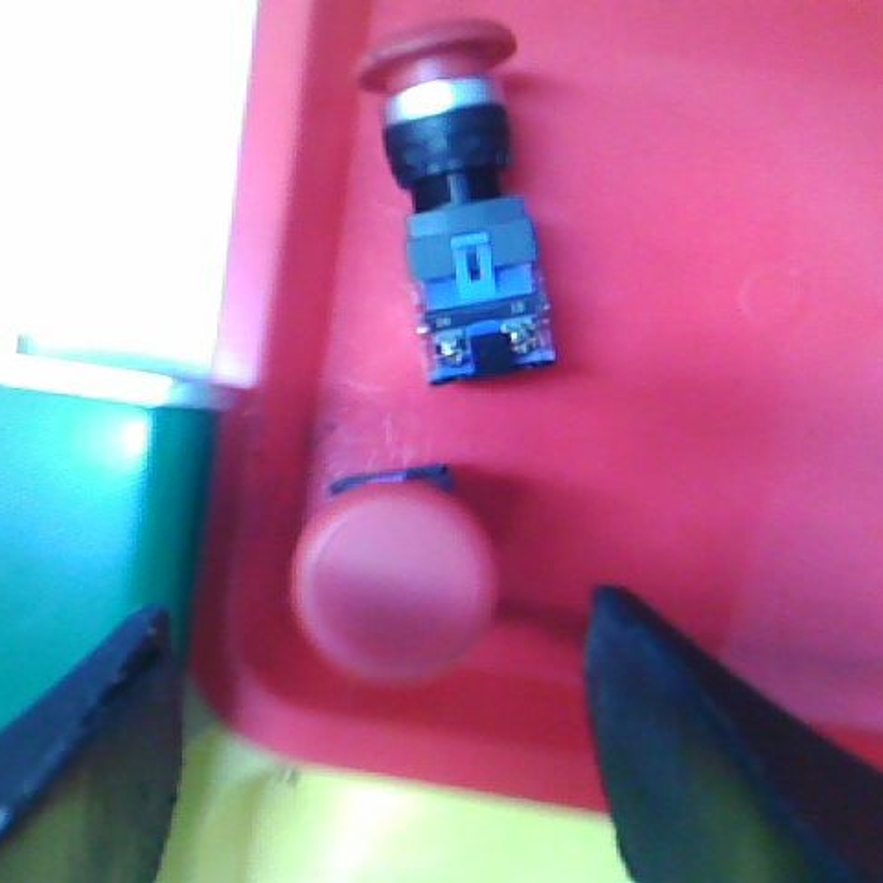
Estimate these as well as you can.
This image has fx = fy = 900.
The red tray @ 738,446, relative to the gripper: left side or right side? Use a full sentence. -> The red tray @ 738,446 is positioned to the gripper's right.
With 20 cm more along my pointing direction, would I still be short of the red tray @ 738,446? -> no
